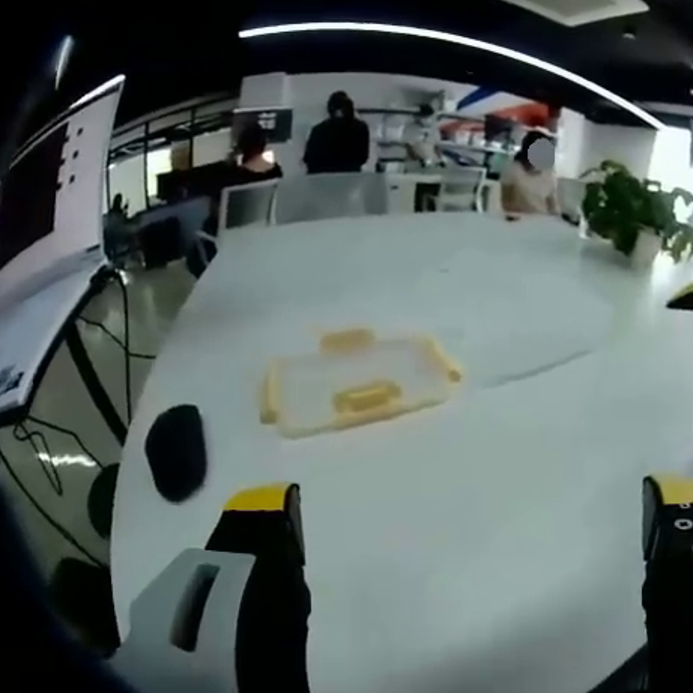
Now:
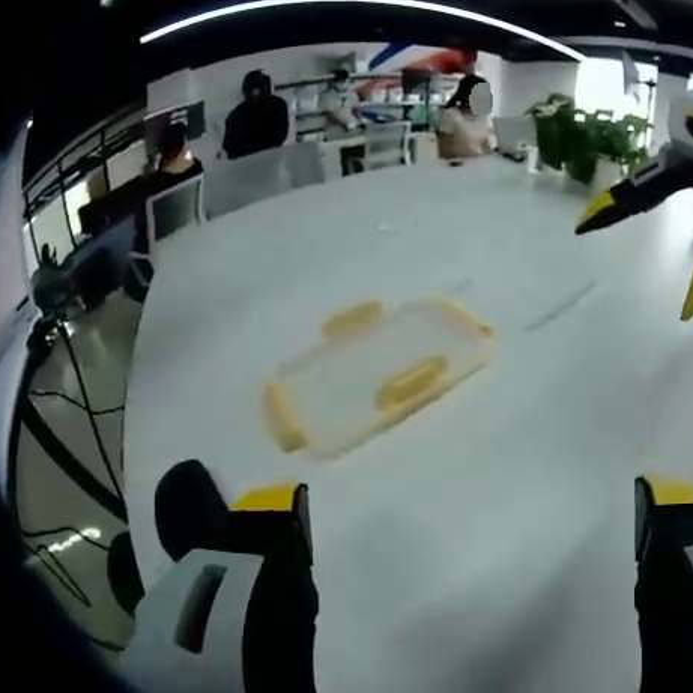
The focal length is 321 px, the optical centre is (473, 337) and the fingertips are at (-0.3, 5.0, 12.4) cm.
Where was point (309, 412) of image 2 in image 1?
[287, 400]
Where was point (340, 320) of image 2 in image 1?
[336, 338]
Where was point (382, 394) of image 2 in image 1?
[339, 399]
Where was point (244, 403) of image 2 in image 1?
[247, 381]
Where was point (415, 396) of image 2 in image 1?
[370, 410]
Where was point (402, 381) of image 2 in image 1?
[356, 394]
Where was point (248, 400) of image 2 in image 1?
[251, 380]
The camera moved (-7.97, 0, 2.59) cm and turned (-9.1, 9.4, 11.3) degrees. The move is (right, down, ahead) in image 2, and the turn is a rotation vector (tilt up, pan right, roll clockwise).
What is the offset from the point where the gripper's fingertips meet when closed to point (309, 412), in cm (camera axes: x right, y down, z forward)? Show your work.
Match in image 1: (287, 400)
Lens distortion: too large to triangulate
Depth by eye ≈ 21.8 cm
Right of the camera ≈ -12.6 cm
Down from the camera ≈ 5.8 cm
From the fingertips = (right, down, depth) − fingertips = (-12.6, 5.8, 21.8) − (-0.3, 5.0, 12.4) = (-12.3, 0.8, 9.4) cm
Would the fingertips close on that exact spot? no
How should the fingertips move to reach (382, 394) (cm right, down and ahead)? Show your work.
Match in image 1: (339, 399)
Lens distortion: too large to triangulate
Depth by eye ≈ 20.3 cm
Right of the camera ≈ -6.0 cm
Down from the camera ≈ 3.8 cm
From the fingertips = (right, down, depth) − fingertips = (-6.0, 3.8, 20.3) − (-0.3, 5.0, 12.4) = (-5.7, -1.2, 7.9) cm
Would the fingertips close on that exact spot? no
